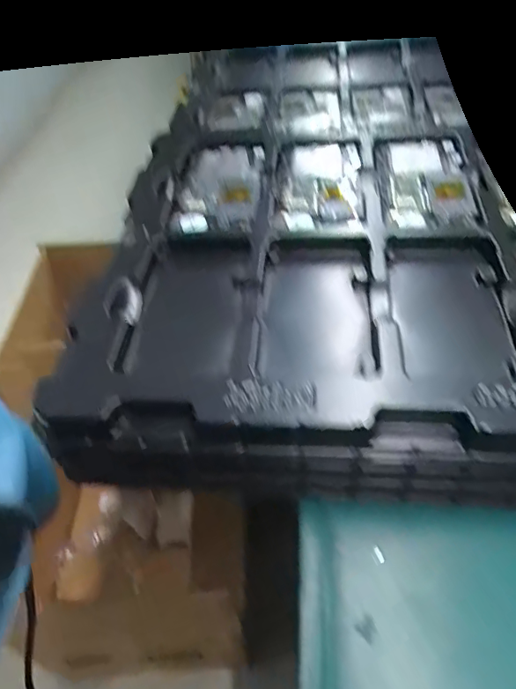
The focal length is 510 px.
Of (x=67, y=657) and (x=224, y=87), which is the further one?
(x=67, y=657)

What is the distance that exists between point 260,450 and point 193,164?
0.252 meters

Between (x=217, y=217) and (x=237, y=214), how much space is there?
0.014 metres

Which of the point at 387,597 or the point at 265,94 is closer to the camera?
the point at 387,597

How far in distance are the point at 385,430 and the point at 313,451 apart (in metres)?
0.039

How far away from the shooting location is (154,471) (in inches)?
11.78

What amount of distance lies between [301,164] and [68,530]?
0.696 m

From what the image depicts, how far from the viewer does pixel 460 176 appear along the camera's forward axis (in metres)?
0.388

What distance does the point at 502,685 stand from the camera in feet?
0.790

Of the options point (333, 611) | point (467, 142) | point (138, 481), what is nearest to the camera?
point (333, 611)

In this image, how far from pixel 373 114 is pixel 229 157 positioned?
0.564 feet

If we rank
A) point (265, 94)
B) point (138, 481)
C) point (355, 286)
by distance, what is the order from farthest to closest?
1. point (265, 94)
2. point (355, 286)
3. point (138, 481)

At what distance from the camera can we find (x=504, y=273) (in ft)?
1.033

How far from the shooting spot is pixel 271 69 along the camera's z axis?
0.611 metres

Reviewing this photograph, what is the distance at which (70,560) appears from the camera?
826 mm

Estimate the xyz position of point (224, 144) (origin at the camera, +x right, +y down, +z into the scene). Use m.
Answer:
(-0.027, -0.164, 0.422)

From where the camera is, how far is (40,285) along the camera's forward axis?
83.8 centimetres

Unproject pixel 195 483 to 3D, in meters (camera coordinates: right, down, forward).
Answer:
(-0.038, 0.084, 0.312)

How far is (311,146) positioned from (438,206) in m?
0.123

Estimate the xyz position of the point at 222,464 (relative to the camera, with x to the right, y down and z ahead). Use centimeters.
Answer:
(-2.0, 6.7, 28.9)

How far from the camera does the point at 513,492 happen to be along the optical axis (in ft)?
0.917

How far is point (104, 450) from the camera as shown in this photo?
0.920 ft

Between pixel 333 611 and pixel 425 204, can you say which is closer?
pixel 333 611
